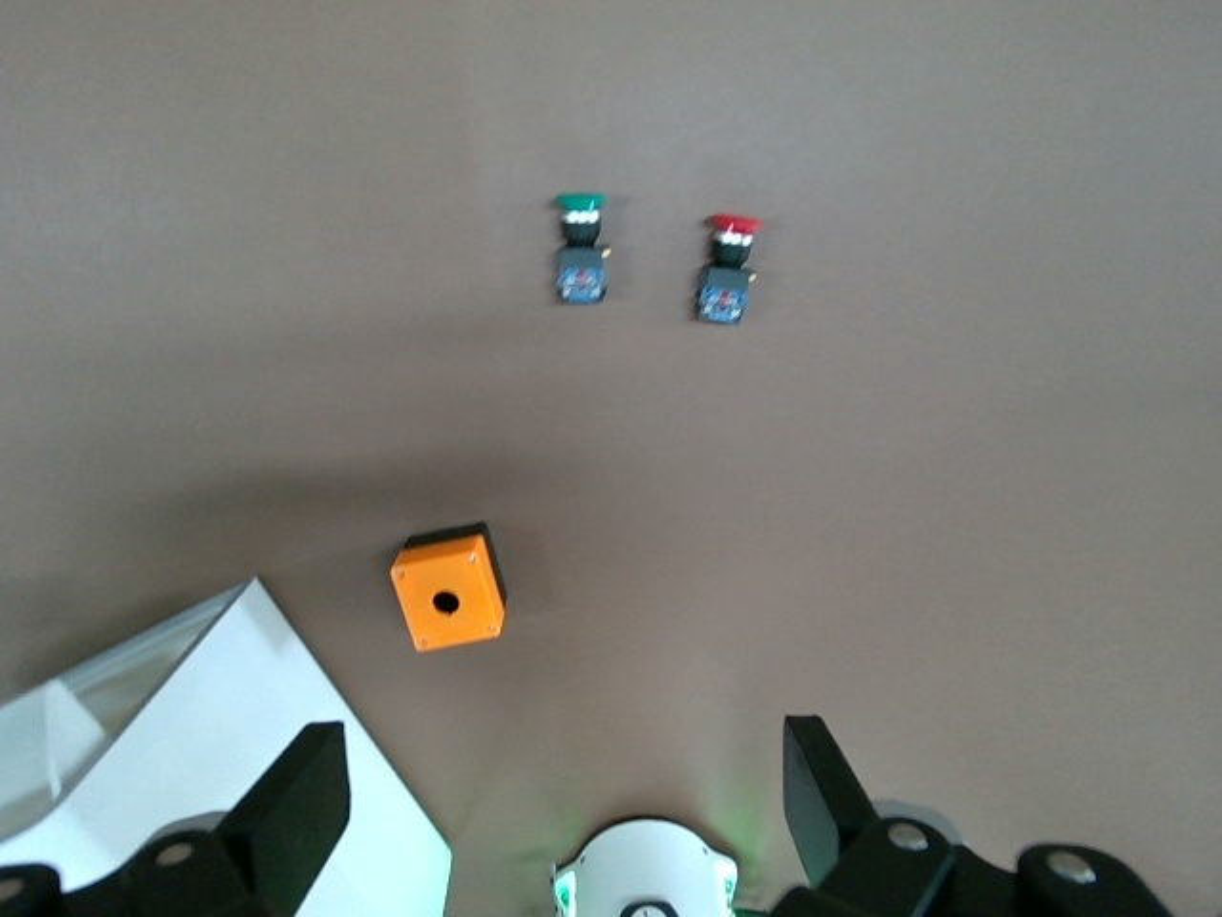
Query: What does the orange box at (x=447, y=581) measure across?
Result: 3.3 in.
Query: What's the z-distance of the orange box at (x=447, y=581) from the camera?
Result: 23.2 in.
